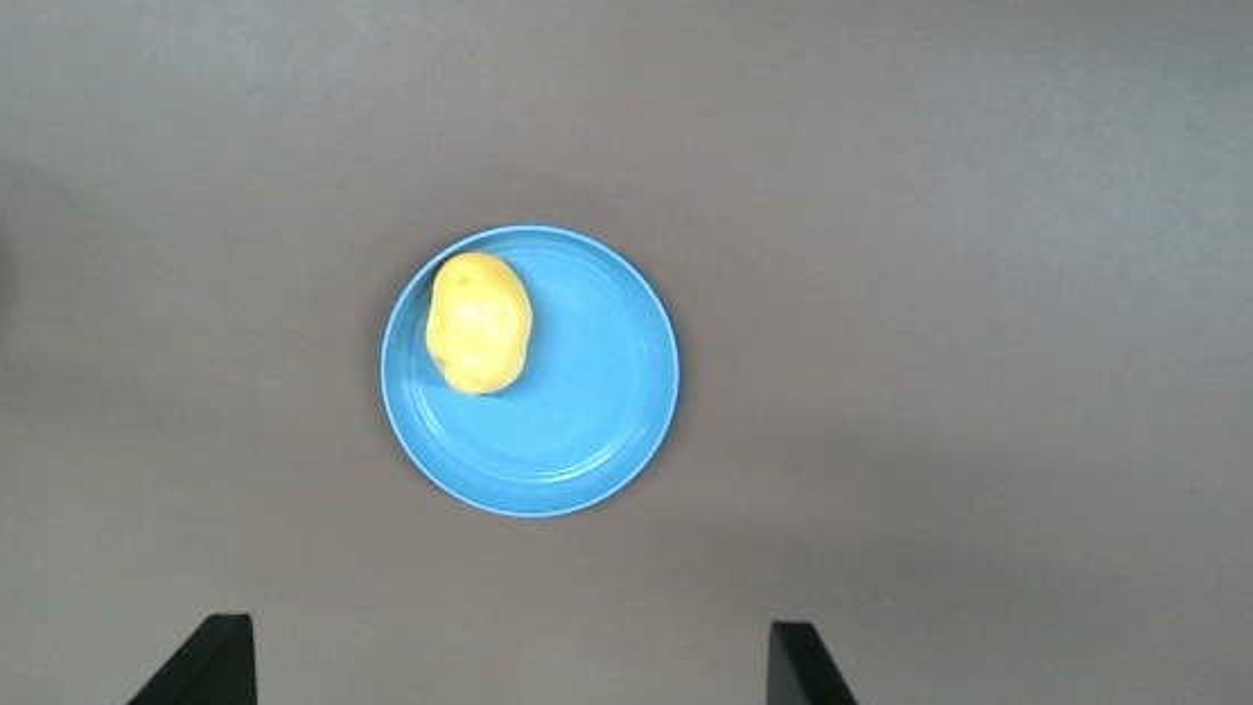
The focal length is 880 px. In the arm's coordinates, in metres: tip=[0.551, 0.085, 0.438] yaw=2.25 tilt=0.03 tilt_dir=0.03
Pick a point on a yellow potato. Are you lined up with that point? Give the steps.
Yellow potato: pixel (477, 326)
Going straight down, the gripper lands at: (567, 316)
Error right in the image ≈ -0.056 m
Error up in the image ≈ 0.001 m
Image right, in the arm's axes = (cos(yaw), sin(yaw)) = (cos(2.25), sin(2.25)) = (-0.628, 0.778)
Image up, in the arm's axes = (-sin(yaw), cos(yaw)) = (-0.778, -0.628)
Move = error right × image right + error up × image up = -0.056 × (-0.628, 0.778) + 0.001 × (-0.778, -0.628) = (0.034, -0.044) m
New position = tip + move = (0.551, 0.085) + (0.034, -0.044) = (0.585, 0.041) m
Length of the move = √(0.034² + (-0.044)²) = 0.056 m
Lined up (within 0.02 m)? 0.056 ≥ 0.02, so no
